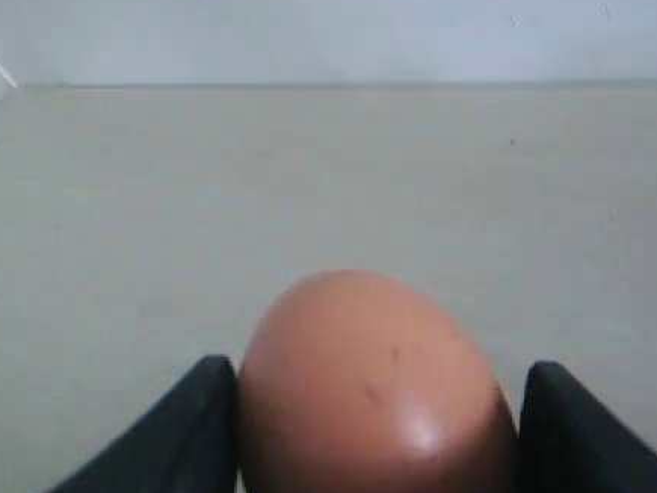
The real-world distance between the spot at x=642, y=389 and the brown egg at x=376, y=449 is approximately 206 mm.
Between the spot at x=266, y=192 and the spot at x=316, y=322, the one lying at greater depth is the spot at x=266, y=192.
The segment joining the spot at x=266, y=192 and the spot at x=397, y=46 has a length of 121 mm.
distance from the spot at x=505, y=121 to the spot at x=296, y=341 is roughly 332 mm
